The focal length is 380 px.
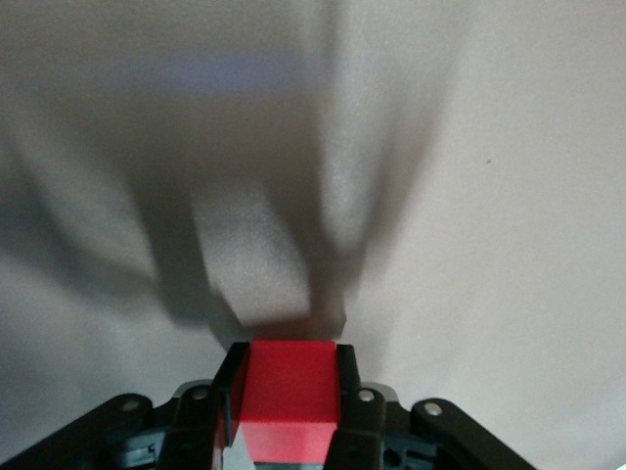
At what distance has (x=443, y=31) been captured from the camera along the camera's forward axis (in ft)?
0.292

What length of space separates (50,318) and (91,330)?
0.52 inches

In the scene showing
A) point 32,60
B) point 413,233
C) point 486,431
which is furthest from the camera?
point 413,233

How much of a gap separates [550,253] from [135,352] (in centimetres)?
16.7

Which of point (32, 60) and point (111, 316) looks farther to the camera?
point (111, 316)

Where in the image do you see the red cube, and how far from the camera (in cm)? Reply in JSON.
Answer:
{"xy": [287, 396], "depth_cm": 13.3}

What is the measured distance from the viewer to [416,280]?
0.479 ft

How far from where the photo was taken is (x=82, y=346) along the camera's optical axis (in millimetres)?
139

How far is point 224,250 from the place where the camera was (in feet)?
0.397

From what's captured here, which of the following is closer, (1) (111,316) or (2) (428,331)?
(1) (111,316)

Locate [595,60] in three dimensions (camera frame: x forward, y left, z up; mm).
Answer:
(100, -74, 47)

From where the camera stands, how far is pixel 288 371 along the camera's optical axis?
0.140 meters

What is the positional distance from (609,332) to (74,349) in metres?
0.251

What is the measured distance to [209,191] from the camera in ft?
0.351

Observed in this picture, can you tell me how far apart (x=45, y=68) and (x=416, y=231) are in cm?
11.0

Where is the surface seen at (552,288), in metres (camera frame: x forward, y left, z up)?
(0.163, -0.103, -0.021)

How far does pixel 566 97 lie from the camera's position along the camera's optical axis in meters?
0.105

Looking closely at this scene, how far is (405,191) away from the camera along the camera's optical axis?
11.8 centimetres
